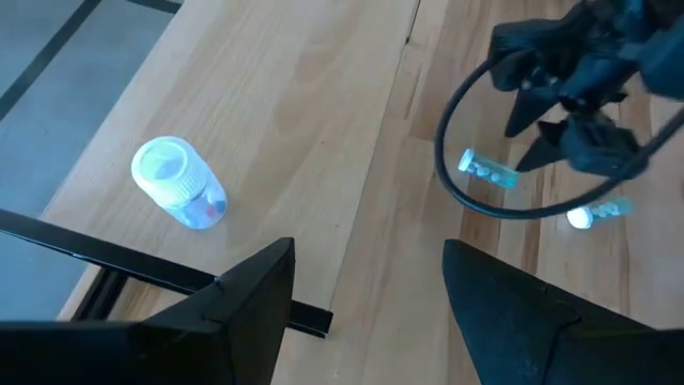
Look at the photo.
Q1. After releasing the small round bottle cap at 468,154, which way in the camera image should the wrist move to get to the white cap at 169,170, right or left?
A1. left

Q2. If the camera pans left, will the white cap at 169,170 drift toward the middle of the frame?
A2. yes

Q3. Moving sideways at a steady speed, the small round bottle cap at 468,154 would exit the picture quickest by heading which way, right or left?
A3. right

